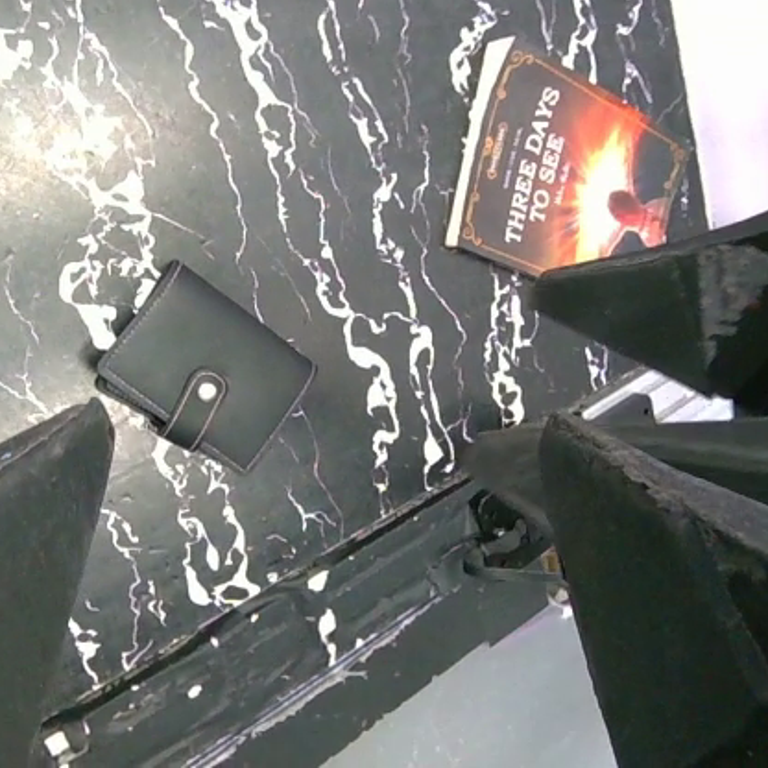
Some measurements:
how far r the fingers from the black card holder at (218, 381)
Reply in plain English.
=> The Euclidean distance from the gripper fingertips to the black card holder is 9.6 inches.
